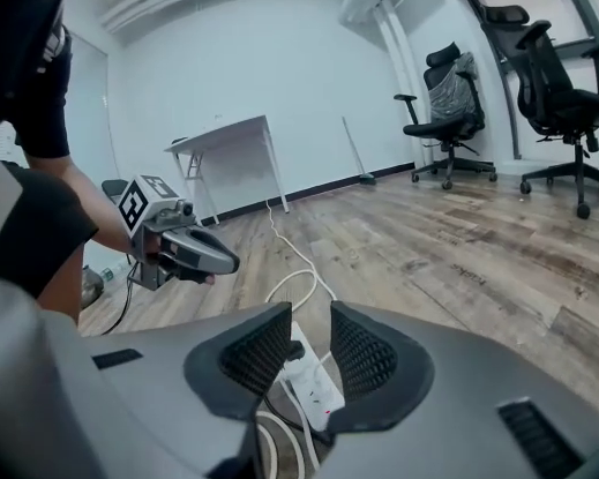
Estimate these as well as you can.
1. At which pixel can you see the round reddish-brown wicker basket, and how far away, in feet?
can't see any round reddish-brown wicker basket
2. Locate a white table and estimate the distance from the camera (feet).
x=231, y=133, 4.0 feet
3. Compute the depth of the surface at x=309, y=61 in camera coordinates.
4.3 feet
